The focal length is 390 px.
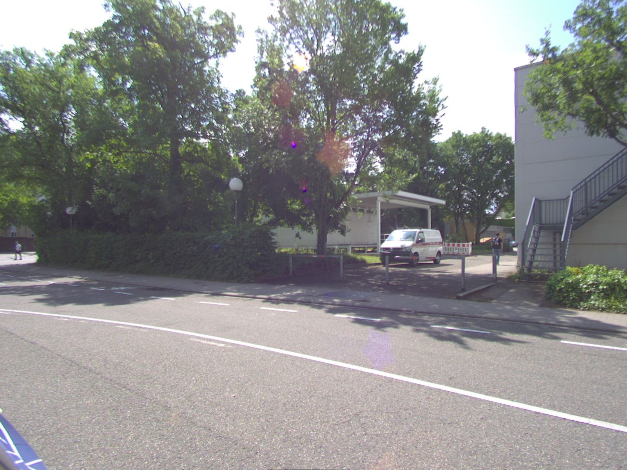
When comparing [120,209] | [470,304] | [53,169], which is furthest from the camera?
[53,169]

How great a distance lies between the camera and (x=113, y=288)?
14.1 meters

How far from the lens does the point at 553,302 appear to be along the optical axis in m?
8.84

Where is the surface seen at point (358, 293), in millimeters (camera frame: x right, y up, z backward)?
(1269, -1596, -10978)

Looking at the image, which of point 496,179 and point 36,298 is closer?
point 36,298

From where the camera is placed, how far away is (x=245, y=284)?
546 inches

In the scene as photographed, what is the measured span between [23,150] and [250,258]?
19722mm

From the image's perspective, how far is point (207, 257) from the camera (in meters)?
15.6

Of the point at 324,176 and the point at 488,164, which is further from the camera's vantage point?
the point at 488,164

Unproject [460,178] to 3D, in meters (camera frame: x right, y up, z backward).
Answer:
(15.58, 5.88, -41.62)

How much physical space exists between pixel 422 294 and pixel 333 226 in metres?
10.1

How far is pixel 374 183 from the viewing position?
19026 millimetres

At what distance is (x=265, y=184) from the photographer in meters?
17.8

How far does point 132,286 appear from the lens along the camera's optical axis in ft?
47.0

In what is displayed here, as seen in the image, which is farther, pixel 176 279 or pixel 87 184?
pixel 87 184

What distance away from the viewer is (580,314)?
752 centimetres

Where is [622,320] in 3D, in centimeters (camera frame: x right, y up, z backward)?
(558, -151, -709)

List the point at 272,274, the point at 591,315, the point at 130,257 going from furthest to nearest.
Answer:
the point at 130,257, the point at 272,274, the point at 591,315

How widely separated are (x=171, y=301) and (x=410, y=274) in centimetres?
945

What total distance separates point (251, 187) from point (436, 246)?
10745mm

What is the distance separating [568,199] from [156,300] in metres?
14.3

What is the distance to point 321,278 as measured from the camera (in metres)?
15.1

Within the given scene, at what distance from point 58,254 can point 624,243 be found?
96.2 ft
